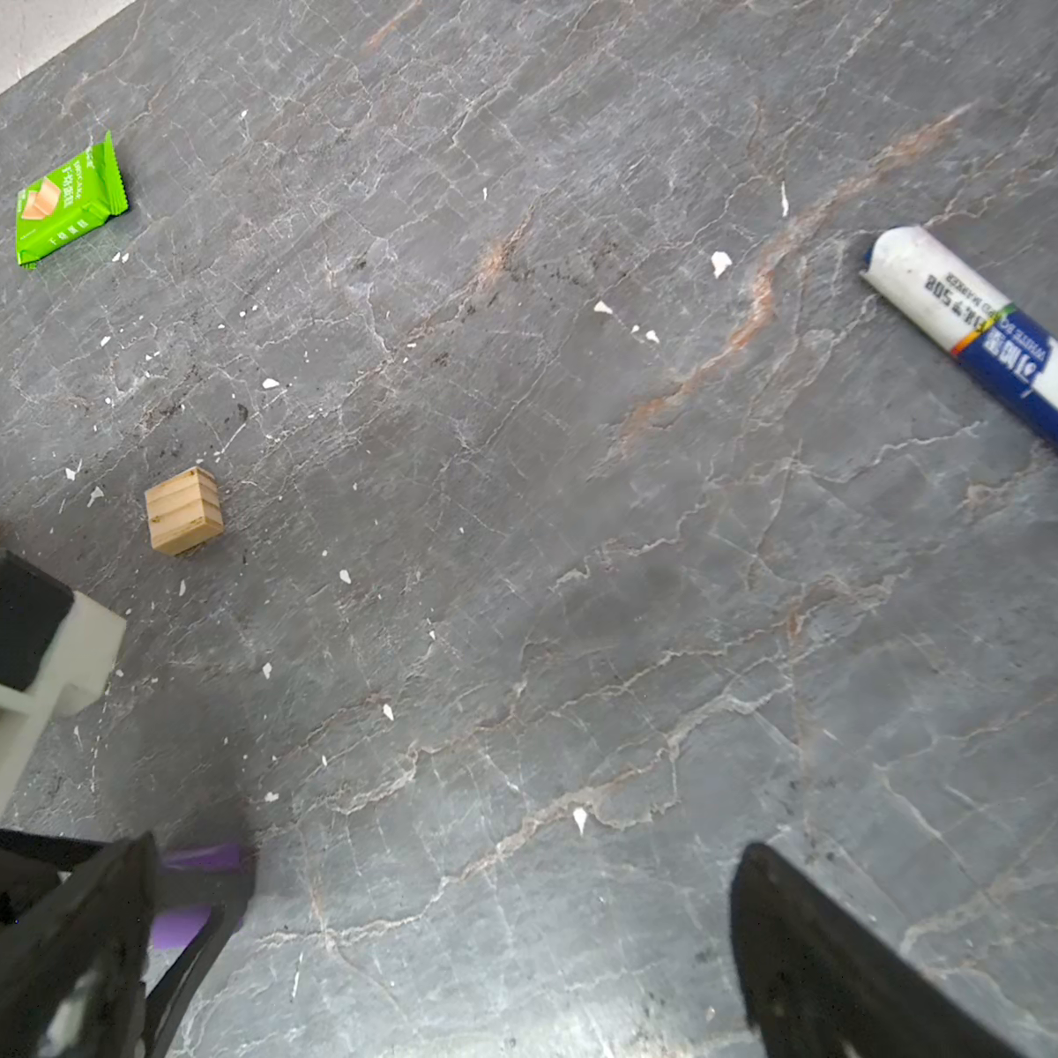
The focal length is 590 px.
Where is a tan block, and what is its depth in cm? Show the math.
Pixel: (182, 504)
Endpoints: (149, 528), (218, 495)
Size in the image = √((218 − 149)² + (528 − 495)²) = 76 px
Physical size ≈ 3.4 cm
Distance from the camera = focal length × physical size ÷ size in the image = 590 × 3.4 ÷ 76 = 26.4 cm
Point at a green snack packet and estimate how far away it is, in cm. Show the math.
Pixel: (70, 204)
Endpoints: (16, 234), (118, 170)
Size in the image = √((118 − 16)² + (234 − 170)²) = 120 px
Physical size ≈ 7.7 cm
Distance from the camera = focal length × physical size ÷ size in the image = 590 × 7.7 ÷ 120 = 37.9 cm
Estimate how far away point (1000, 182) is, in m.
0.212
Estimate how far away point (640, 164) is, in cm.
26.0
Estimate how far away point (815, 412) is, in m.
0.212
